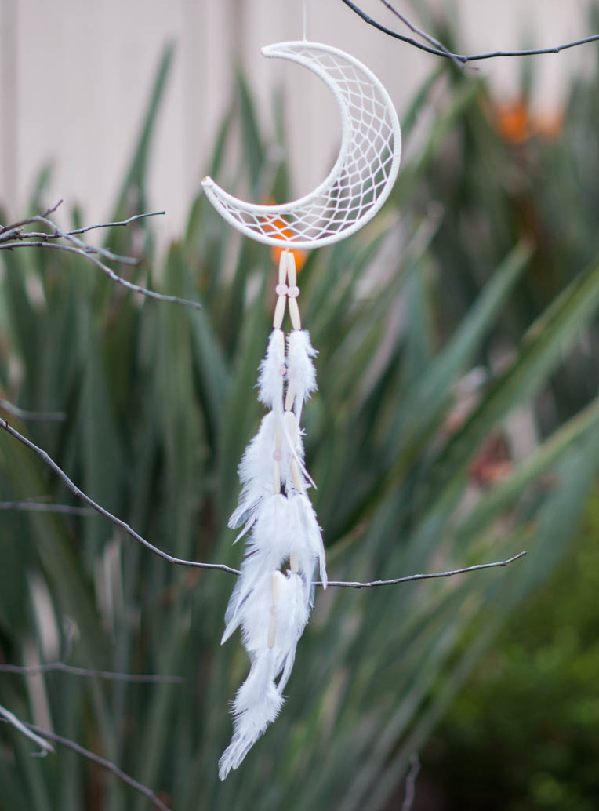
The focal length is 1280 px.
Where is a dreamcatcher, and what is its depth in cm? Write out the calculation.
Position in the image: (292, 380)
Endpoints: (236, 766), (338, 51)
Apparent span = √((338 − 236)² + (766 − 51)²) = 722 px
Actual span ≈ 52.1 cm
Distance = focal length × actual span ÷ apparent span = 1280 × 52.1 ÷ 722 = 92.4 cm
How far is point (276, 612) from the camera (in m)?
0.900
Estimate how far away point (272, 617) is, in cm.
90.0
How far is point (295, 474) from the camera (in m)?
0.909
